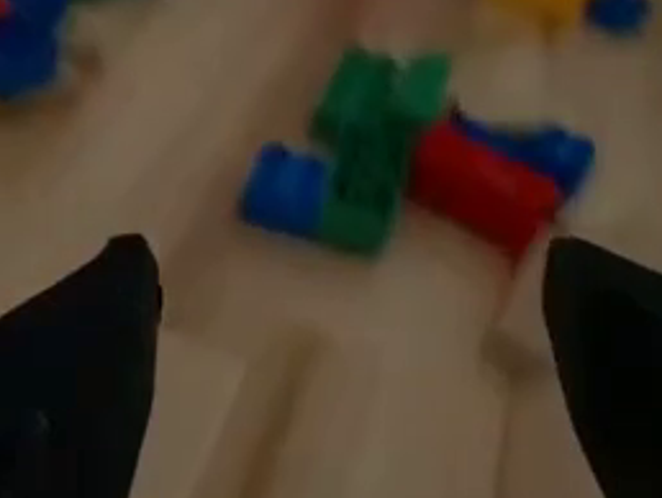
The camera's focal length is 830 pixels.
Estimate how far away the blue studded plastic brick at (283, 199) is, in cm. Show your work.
True size ≈ 3.4 cm
Edge pixels: (273, 230), (298, 155)
Apparent size = √((298 − 273)² + (230 − 155)²) = 79 px
Depth = focal length × true size / apparent size = 830 × 3.4 / 79 = 35.7 cm
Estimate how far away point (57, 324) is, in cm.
7.8
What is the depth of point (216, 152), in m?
0.39
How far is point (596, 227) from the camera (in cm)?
37.8
